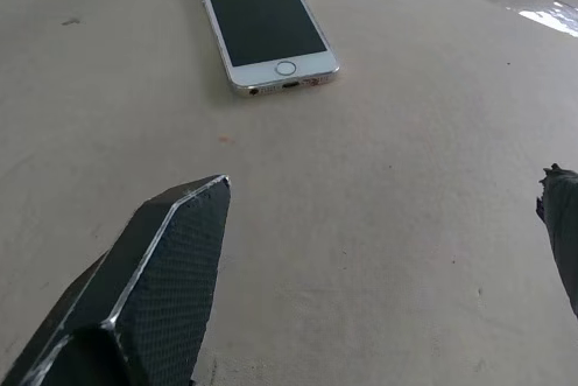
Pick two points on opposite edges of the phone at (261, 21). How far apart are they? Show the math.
Real span ≈ 5.4 cm
Endpoints: (216, 36), (307, 6)
Apparent span = √((307 - 216)² + (36 - 6)²) = 96 px
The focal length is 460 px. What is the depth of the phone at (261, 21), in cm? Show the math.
Distance = focal length · real span / apparent span = 460 · 5.4 / 96 = 25.9 cm
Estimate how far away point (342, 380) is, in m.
0.140
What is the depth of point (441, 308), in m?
0.156
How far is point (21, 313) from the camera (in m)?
0.147
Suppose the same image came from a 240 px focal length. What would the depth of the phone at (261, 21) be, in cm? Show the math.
Distance = focal length · real span / apparent span = 240 · 5.4 / 96 = 13.5 cm
